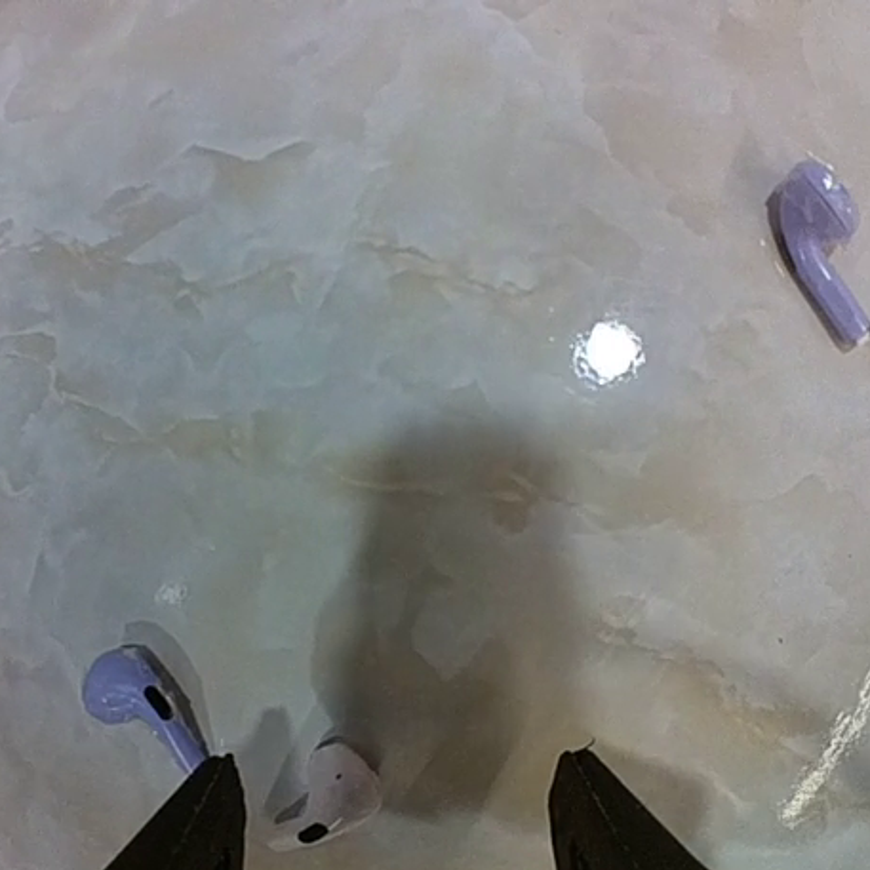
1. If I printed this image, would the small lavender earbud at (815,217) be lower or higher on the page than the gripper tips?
higher
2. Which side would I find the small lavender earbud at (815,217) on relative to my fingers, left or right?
right
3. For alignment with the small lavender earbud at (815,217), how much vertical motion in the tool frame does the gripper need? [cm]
up: 8.6
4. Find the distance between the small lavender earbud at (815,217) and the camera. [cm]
8.8
